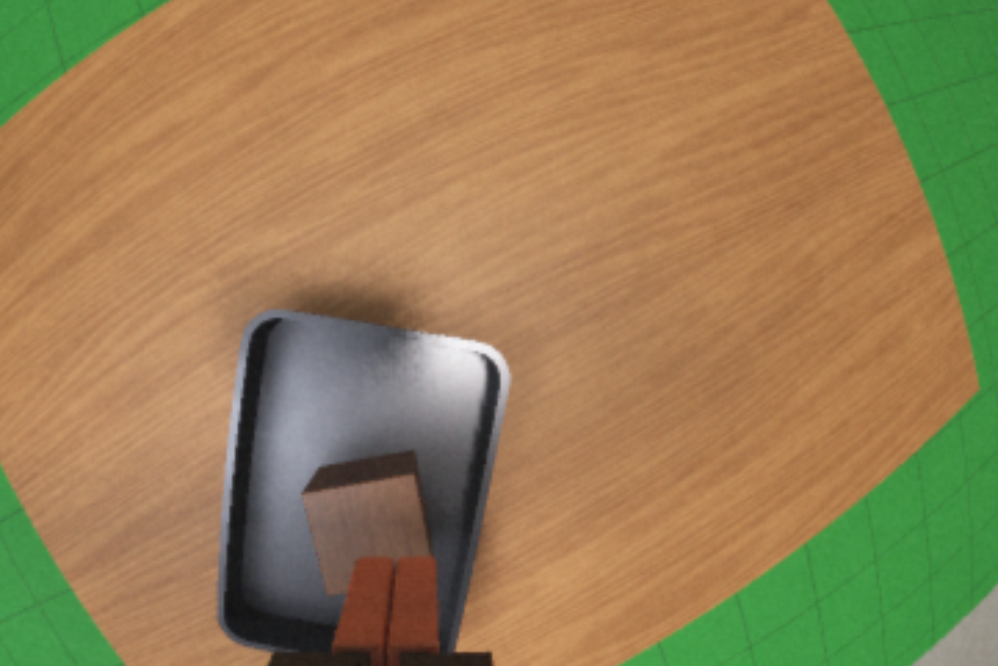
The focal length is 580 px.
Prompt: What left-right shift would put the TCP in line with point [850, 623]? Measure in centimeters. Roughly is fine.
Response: right by 24 centimeters

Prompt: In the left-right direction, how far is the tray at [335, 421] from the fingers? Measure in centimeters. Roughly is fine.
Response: left by 3 centimeters

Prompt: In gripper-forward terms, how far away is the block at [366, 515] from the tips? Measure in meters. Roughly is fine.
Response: 0.04 meters

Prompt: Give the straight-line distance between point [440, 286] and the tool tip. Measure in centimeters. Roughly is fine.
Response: 12 centimeters

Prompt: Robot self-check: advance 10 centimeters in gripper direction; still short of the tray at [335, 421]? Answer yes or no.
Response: no

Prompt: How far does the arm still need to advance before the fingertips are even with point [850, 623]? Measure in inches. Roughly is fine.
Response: 3 inches

